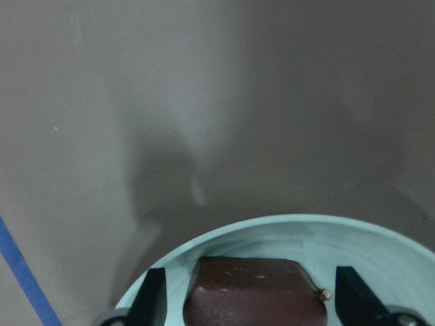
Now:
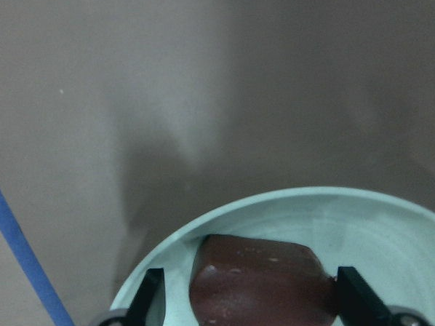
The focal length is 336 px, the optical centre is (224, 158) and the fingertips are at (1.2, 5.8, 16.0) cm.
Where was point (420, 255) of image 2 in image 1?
[402, 276]
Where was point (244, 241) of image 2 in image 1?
[233, 262]
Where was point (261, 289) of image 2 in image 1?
[248, 307]
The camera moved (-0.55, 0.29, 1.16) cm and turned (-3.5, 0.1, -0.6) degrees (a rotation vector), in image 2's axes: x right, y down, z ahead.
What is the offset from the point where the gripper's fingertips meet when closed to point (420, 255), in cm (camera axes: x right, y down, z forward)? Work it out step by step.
Match in image 1: (402, 276)
Lens distortion: small
Corrected for the turn = (402, 276) rotated by (3.5, -0.1, 0.6) degrees = (397, 255)
Shift in x = 397 - 420 = -23 px
Pixels from centre = 397 - 224 = 173 px
Depth = (focal length * move right - pixels from centre * move ahead) / shift = (336 * (-0.55) - 173 * 1.16) / (-23) = (-184.8 - 200.68) / (-23) = -385.48 / (-23) = 16.8 cm
Right of the camera = (x - centre x) * depth / focal length = (420 - 224) * 16.8 / 336 = 9.8 cm
Down from the camera = (y - centre y) * depth / focal length = (255 - 158) * 16.8 / 336 = 4.9 cm
Offset = (right, down, depth) - fingertips = (9.8, 4.9, 16.8) - (1.2, 5.8, 16.0) = (8.6, -0.9, 0.8) cm
Is that point where the fingertips would close? no
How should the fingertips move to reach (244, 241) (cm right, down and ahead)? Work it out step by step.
Match in image 1: (233, 262)
Lens distortion: small
Corrected for the turn = (233, 262) rotated by (3.5, -0.1, 0.6) degrees = (231, 240)
Shift in x = 231 - 244 = -13 px
Pixels from centre = 231 - 224 = 7 px
Depth = (focal length * move right - pixels from centre * move ahead) / shift = (336 * (-0.55) - 7 * 1.16) / (-13) = (-184.8 - 8.12) / (-13) = -192.92 / (-13) = 14.8 cm
Right of the camera = (x - centre x) * depth / focal length = (244 - 224) * 14.8 / 336 = 0.9 cm
Down from the camera = (y - centre y) * depth / focal length = (241 - 158) * 14.8 / 336 = 3.7 cm
Offset = (right, down, depth) - fingertips = (0.9, 3.7, 14.8) - (1.2, 5.8, 16.0) = (-0.3, -2.1, -1.2) cm
Is that point where the fingertips would close? no
